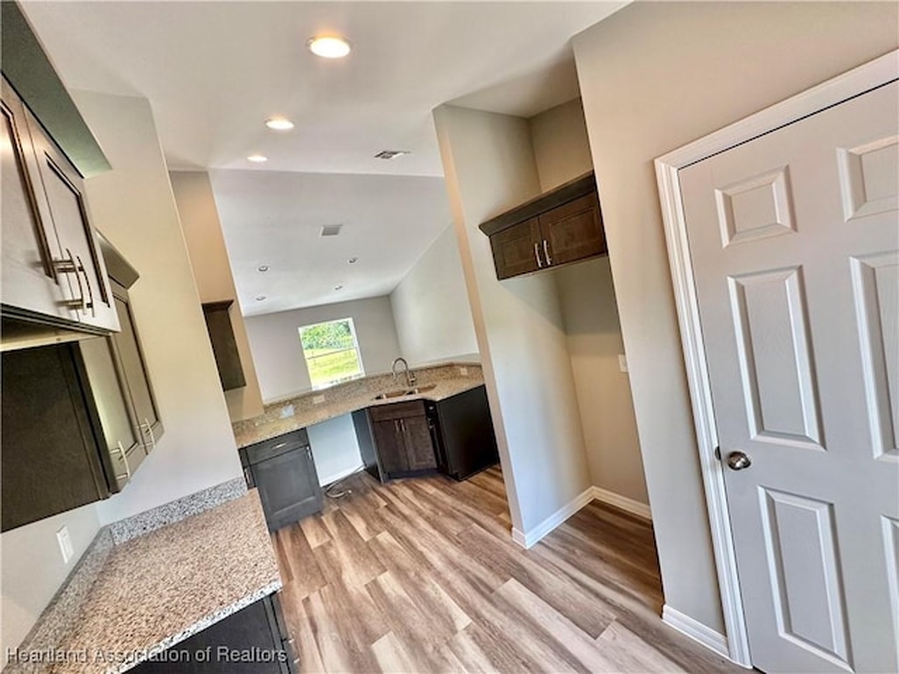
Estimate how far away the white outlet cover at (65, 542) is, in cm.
147.4
